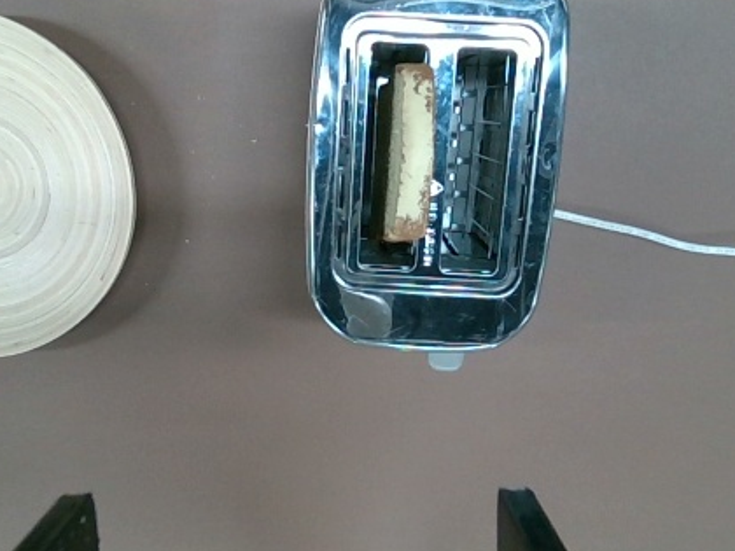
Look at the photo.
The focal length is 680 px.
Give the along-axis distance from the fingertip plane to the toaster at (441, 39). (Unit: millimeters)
About 257 millimeters, forward only.
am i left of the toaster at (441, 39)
Yes
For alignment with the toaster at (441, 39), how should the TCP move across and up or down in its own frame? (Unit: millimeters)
The gripper should go 72 millimeters right and 160 millimeters up.
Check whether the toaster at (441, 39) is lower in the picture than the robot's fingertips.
No.
